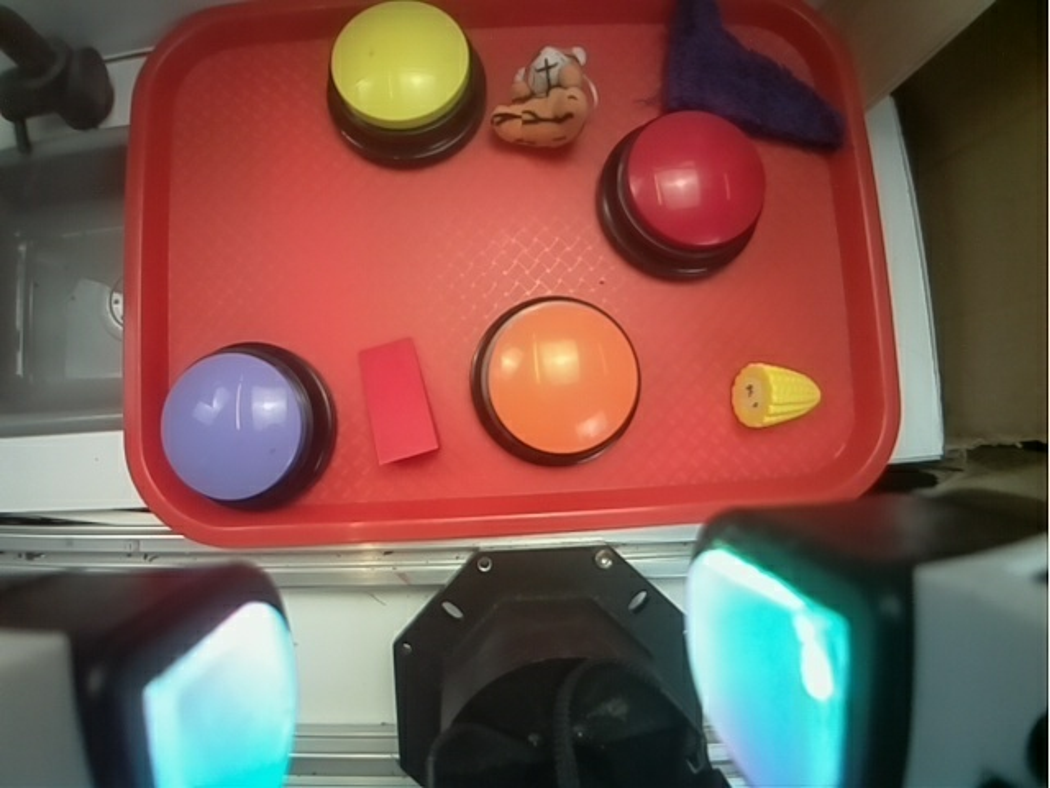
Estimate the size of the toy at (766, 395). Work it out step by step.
True span: about 4.5 cm
Edge pixels: (732, 395), (821, 395)
Span in the image = 821 - 732 = 89 px
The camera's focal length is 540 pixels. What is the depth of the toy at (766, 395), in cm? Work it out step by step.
Depth = focal length * true span / span in the image = 540 * 4.5 / 89 = 27.3 cm
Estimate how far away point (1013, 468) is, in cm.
28.3
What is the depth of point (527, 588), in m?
0.277
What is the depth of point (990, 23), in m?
0.245
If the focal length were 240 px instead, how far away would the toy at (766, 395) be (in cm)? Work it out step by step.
Depth = focal length * true span / span in the image = 240 * 4.5 / 89 = 12.1 cm
